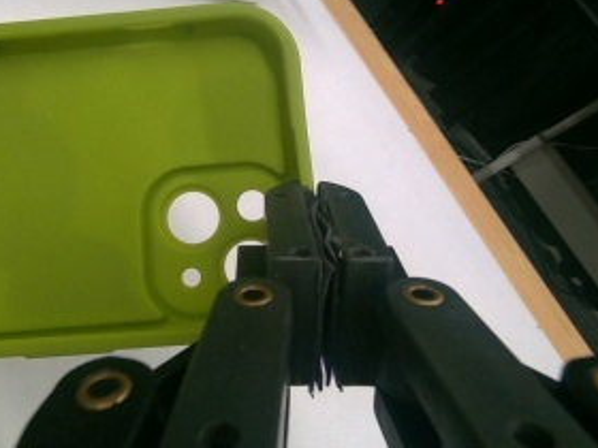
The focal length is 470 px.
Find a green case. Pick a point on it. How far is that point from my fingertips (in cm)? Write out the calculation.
Where the fingertips would meet: pixel (304, 218), depth ≈ 11.2 cm
Green case: pixel (18, 137), depth ≈ 9.5 cm
Ahead = object depth − fingertip depth = 9.5 − 11.2 = -1.7 cm
Right of the fingertips ≈ -6.0 cm
Down from the fingertips ≈ -1.8 cm
Distance = √(ahead² + right² + down²) = √((-1.7)² + (-6.0)² + (-1.8)²) = 6.5 cm
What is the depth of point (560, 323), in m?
0.44
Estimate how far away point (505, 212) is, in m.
1.93
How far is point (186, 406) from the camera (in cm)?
4.8
